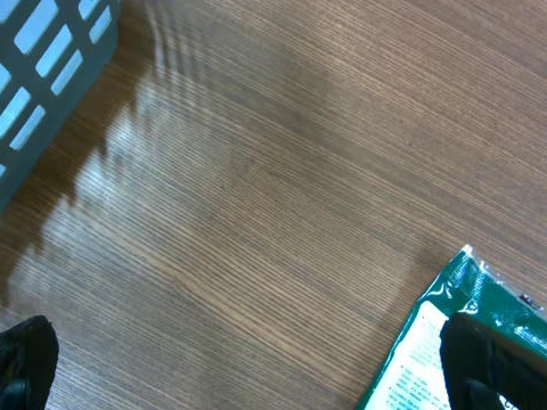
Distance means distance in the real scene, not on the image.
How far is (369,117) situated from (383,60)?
1.88 inches

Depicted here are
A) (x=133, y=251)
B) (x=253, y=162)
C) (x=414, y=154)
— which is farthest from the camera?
(x=414, y=154)

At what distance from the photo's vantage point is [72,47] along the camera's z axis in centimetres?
18.6

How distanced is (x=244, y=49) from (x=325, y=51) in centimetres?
6.0

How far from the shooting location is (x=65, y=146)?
0.235m

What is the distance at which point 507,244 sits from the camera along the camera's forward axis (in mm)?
276

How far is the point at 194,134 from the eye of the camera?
0.251 m

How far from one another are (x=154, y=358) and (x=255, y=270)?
0.083 metres

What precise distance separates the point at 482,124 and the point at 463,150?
0.091ft

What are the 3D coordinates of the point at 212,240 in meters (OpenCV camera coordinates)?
(-0.040, 0.024, 0.242)

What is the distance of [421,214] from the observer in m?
0.268

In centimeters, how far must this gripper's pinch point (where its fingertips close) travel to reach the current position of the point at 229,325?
14.8

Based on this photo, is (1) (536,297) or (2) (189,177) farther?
(1) (536,297)

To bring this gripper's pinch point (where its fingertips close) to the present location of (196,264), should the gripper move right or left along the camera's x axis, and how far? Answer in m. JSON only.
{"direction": "left", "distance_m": 0.043}

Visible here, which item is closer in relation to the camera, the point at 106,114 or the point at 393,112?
the point at 106,114

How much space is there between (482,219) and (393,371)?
0.417 ft

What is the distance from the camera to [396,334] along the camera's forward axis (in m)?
0.252

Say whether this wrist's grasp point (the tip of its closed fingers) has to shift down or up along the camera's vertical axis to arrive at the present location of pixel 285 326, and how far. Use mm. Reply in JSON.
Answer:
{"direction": "down", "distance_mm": 45}

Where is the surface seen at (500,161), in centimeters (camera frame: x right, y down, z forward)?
(16.9, -3.3, 28.6)

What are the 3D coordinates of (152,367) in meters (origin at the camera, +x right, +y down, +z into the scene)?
(-0.075, 0.101, 0.223)

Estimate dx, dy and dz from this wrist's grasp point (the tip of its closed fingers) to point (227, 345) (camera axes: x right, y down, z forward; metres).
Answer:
(-0.022, 0.055, 0.138)

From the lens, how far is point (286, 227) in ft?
0.825

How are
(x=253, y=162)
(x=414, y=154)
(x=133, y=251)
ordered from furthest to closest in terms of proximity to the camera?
(x=414, y=154)
(x=253, y=162)
(x=133, y=251)

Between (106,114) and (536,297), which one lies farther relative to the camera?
(536,297)

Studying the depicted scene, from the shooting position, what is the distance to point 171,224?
23.9 centimetres

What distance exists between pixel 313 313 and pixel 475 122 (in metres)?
0.189

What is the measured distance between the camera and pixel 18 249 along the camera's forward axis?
8.68 inches
